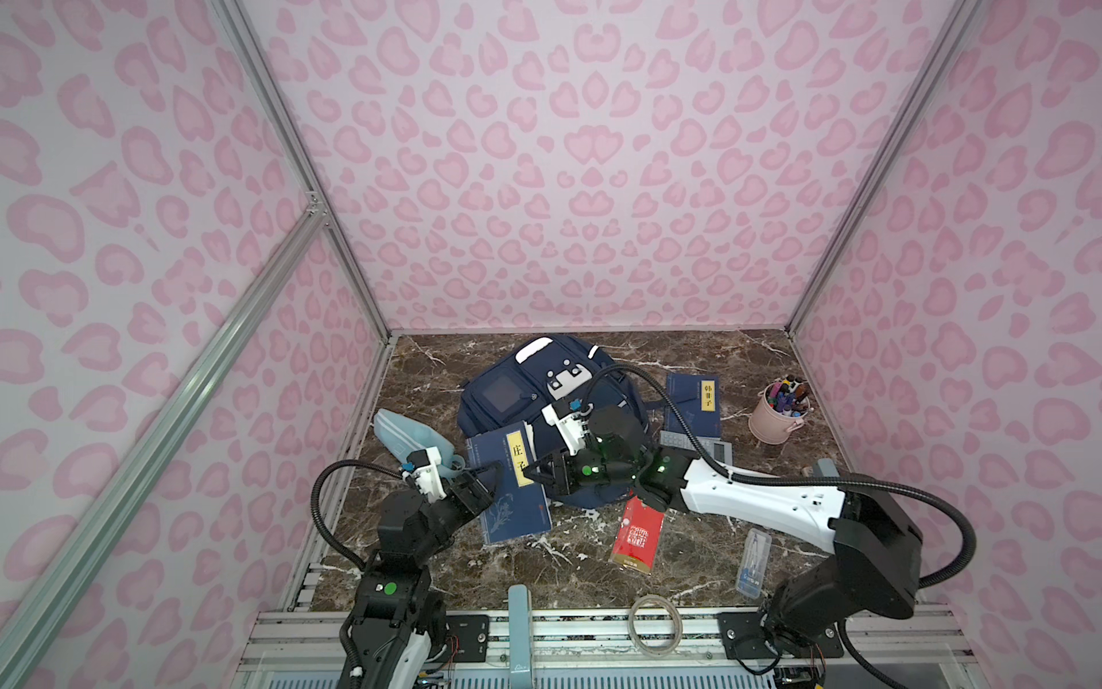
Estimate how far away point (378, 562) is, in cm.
60.0
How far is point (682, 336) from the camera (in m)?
1.222
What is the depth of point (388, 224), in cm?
101.6
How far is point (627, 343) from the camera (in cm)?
120.0
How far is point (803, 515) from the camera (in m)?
0.466
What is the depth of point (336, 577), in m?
0.823
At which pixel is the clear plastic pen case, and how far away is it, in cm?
(752, 569), 80.7 cm
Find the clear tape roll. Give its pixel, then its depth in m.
(679, 625), 0.742 m
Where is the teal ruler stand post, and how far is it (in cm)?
(520, 598), 74.0 cm
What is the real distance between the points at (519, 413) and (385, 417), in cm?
30.4
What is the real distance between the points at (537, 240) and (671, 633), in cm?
87.5
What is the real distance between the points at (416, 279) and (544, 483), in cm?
70.5
